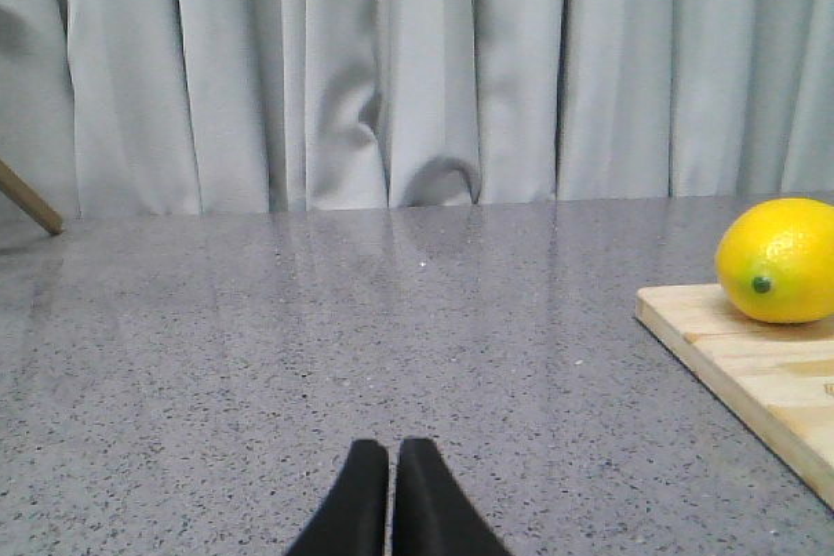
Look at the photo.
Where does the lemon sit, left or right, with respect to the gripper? Right
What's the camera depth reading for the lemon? 328 millimeters
